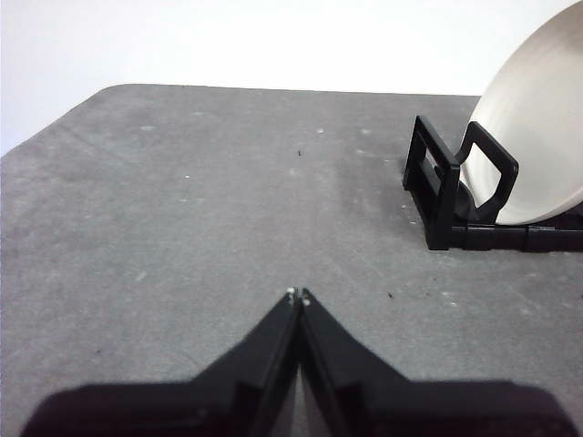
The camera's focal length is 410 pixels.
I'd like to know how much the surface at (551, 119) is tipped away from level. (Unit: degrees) 71
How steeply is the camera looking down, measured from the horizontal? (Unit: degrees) 33
